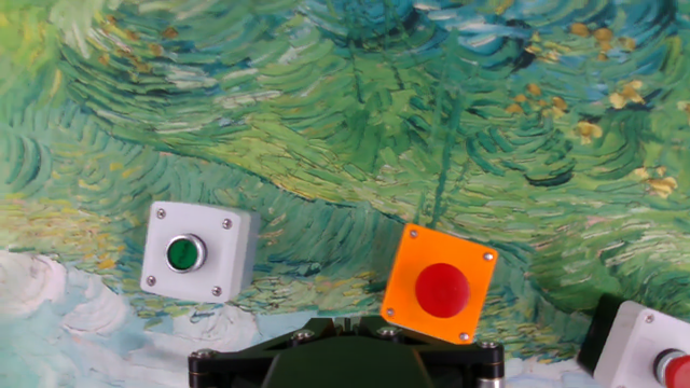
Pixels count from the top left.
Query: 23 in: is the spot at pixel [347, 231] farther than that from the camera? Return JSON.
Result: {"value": false}
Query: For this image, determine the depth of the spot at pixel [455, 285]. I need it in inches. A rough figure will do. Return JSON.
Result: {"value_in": 14}
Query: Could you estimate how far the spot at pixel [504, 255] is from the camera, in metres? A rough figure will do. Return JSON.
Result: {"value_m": 0.44}
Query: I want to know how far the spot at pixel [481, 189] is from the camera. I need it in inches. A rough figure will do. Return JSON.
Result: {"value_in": 17}
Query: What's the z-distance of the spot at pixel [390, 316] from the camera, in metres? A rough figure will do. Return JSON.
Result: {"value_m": 0.38}
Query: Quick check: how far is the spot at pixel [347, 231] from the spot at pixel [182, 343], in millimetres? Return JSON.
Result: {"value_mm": 186}
